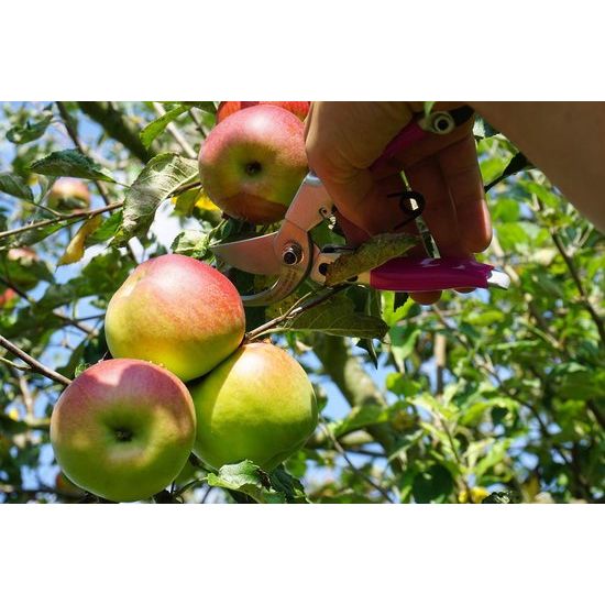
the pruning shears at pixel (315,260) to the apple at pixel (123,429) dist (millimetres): 167
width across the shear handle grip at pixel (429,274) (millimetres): 19
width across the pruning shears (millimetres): 71
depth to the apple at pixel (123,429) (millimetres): 780
